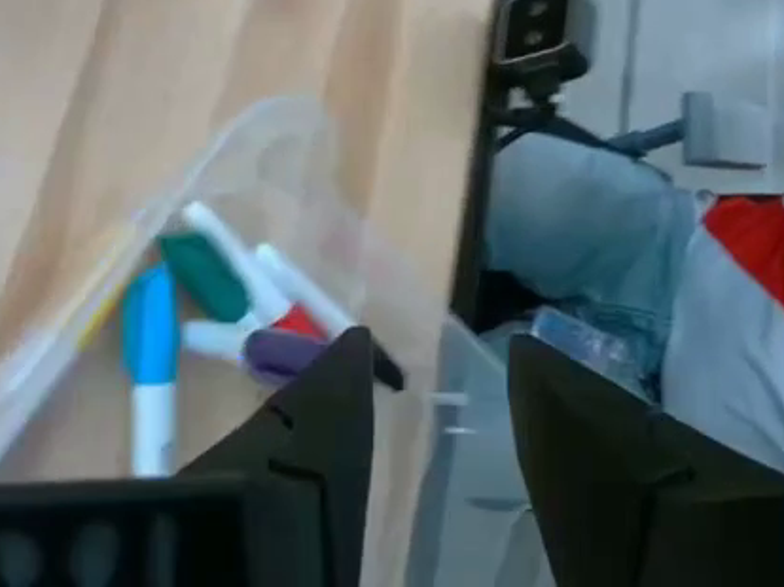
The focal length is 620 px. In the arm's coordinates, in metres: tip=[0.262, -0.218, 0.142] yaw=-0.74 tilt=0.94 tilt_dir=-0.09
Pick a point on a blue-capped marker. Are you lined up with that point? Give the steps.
Blue-capped marker: at (150, 305)
Where the gripper would land, going straight down: (155, 355)
Gap right in the image ≈ -0.002 m
Gap up in the image ≈ 0.014 m
Image right, in the arm's axes = (cos(yaw), sin(yaw)) = (cos(-0.74), sin(-0.74)) = (0.738, -0.674)
Image up, in the arm's axes = (-sin(yaw), cos(yaw)) = (0.674, 0.738)
Move = gap right * image right + gap up * image up = -0.002 * (0.738, -0.674) + 0.014 * (0.674, 0.738) = (0.008, 0.012) m
Goal = tip + move = (0.262, -0.218) + (0.008, 0.012) = (0.270, -0.206) m
Distance to move = sqrt(0.008^2 + 0.012^2) = 0.014 m
Lined up (within 0.02 m)? 0.014 < 0.02, so yes
